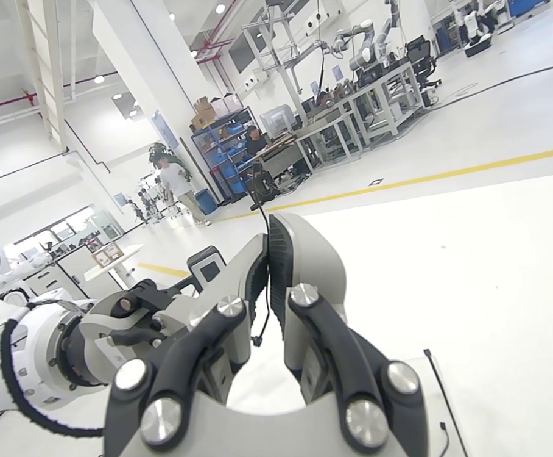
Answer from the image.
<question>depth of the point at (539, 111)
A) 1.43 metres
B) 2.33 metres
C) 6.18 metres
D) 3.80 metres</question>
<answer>B</answer>
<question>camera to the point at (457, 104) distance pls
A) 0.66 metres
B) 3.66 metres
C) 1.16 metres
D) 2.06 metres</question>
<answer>B</answer>
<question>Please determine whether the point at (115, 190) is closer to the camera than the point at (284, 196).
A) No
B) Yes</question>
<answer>A</answer>
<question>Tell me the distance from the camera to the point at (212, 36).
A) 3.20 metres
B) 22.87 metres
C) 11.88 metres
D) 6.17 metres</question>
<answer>D</answer>
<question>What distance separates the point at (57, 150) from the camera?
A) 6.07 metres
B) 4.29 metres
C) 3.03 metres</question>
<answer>A</answer>
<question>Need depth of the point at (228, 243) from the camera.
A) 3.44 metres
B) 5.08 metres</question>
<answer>A</answer>
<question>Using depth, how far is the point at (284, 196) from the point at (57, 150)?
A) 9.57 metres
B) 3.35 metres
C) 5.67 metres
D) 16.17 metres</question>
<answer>C</answer>
